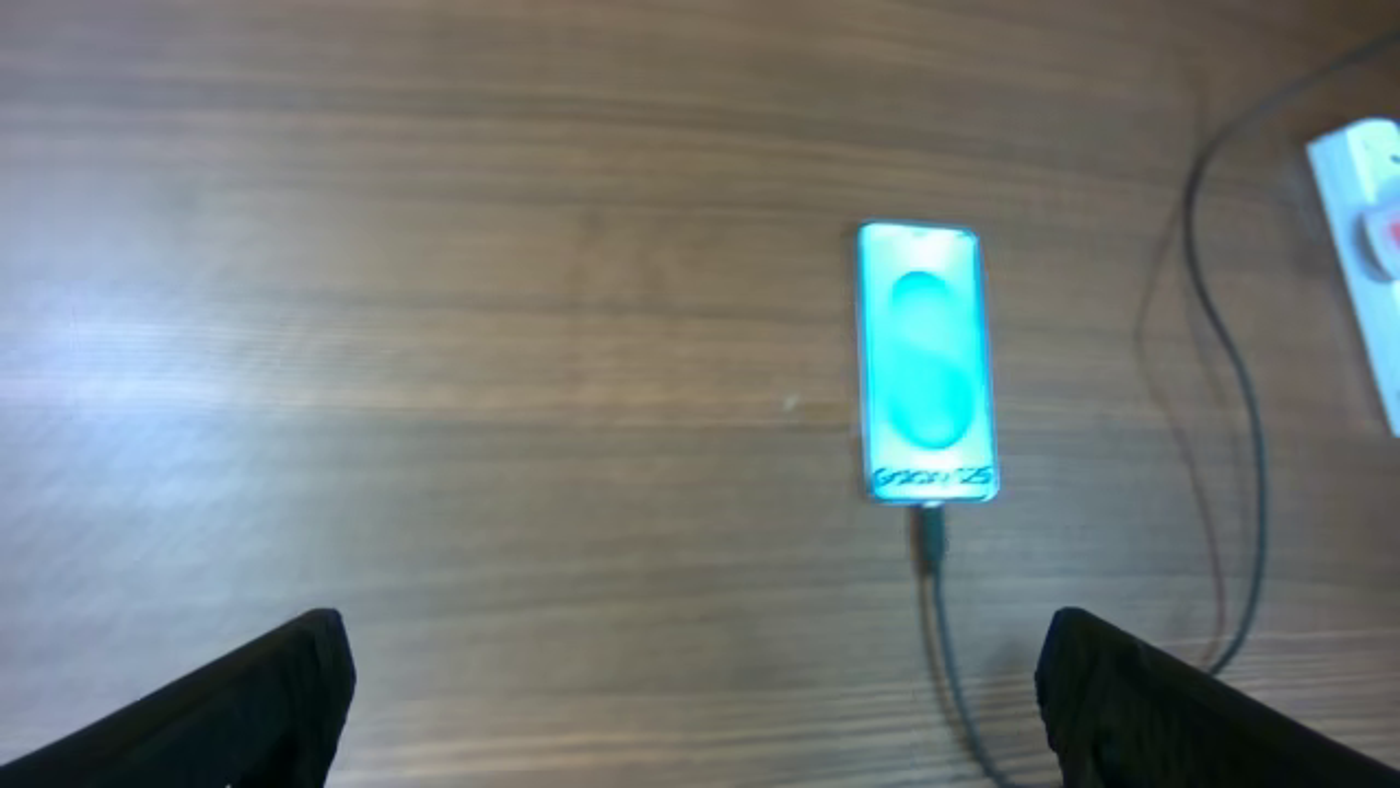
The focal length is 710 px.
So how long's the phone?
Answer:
around 0.147 m
